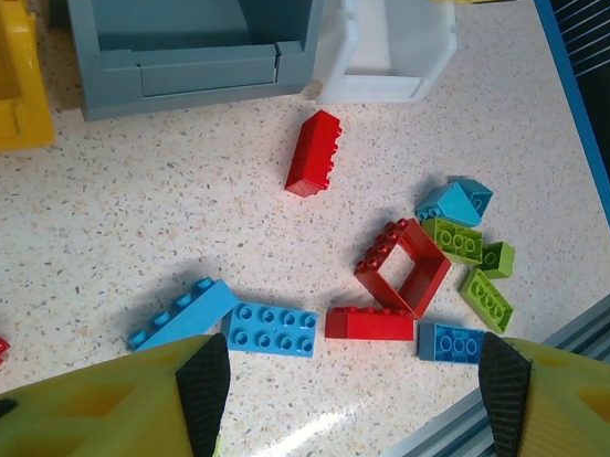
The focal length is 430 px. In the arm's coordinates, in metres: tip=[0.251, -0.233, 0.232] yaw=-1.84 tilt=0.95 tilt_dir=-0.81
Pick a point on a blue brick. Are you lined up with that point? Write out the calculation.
Blue brick: pixel (443, 343)
Where the gripper would land if lowered straight down: (153, 339)
Offset right in the picture ≈ 0.237 m
Offset up in the picture ≈ -0.004 m
Picture right, in the arm's axes = (cos(yaw), sin(yaw)) = (cos(-1.84), sin(-1.84)) = (-0.266, -0.964)
Picture up, in the arm's axes = (-sin(yaw), cos(yaw)) = (0.964, -0.266)
Move = offset right * picture right + offset up * picture up = 0.237 * (-0.266, -0.964) + (-0.004) * (0.964, -0.266) = (-0.067, -0.227) m
Goal = tip + move = (0.251, -0.233) + (-0.067, -0.227) = (0.184, -0.460) m
Distance to move = sqrt((-0.067)^2 + (-0.227)^2) = 0.237 m
Lined up (within 0.02 m)? 0.237 >= 0.02, so no
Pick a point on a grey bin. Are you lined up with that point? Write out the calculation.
Grey bin: pixel (186, 21)
Where the gripper would land if lowered straight down: (153, 339)
Offset right in the picture ≈ -0.009 m (measured parallel to the ground, though from here the point appears right of the landing spot)
Offset up in the picture ≈ 0.231 m
Picture right, in the arm's axes = (cos(yaw), sin(yaw)) = (cos(-1.84), sin(-1.84)) = (-0.266, -0.964)
Picture up, in the arm's axes = (-sin(yaw), cos(yaw)) = (0.964, -0.266)
Move = offset right * picture right + offset up * picture up = -0.009 * (-0.266, -0.964) + 0.231 * (0.964, -0.266) = (0.225, -0.053) m
Goal = tip + move = (0.251, -0.233) + (0.225, -0.053) = (0.476, -0.286) m
Distance to move = sqrt(0.225^2 + (-0.053)^2) = 0.231 m
Lined up (within 0.02 m)? 0.231 >= 0.02, so no
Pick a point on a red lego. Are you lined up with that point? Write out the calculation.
Red lego: pixel (316, 148)
Where the gripper would land if lowered straight down: (153, 339)
Offset right in the picture ≈ 0.094 m
Offset up in the picture ≈ 0.141 m
Picture right, in the arm's axes = (cos(yaw), sin(yaw)) = (cos(-1.84), sin(-1.84)) = (-0.266, -0.964)
Picture up, in the arm's axes = (-sin(yaw), cos(yaw)) = (0.964, -0.266)
Move = offset right * picture right + offset up * picture up = 0.094 * (-0.266, -0.964) + 0.141 * (0.964, -0.266) = (0.111, -0.128) m
Goal = tip + move = (0.251, -0.233) + (0.111, -0.128) = (0.362, -0.361) m
Distance to move = sqrt(0.111^2 + (-0.128)^2) = 0.169 m
Lined up (within 0.02 m)? 0.169 >= 0.02, so no
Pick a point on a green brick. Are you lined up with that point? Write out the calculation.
Green brick: pixel (480, 294)
Where the gripper would land if lowered straight down: (153, 339)
Offset right in the picture ≈ 0.295 m
Offset up in the picture ≈ 0.042 m
Picture right, in the arm's axes = (cos(yaw), sin(yaw)) = (cos(-1.84), sin(-1.84)) = (-0.266, -0.964)
Picture up, in the arm's axes = (-sin(yaw), cos(yaw)) = (0.964, -0.266)
Move = offset right * picture right + offset up * picture up = 0.295 * (-0.266, -0.964) + 0.042 * (0.964, -0.266) = (-0.038, -0.296) m
Goal = tip + move = (0.251, -0.233) + (-0.038, -0.296) = (0.213, -0.529) m
Distance to move = sqrt((-0.038)^2 + (-0.296)^2) = 0.298 m
Lined up (within 0.02 m)? 0.298 >= 0.02, so no
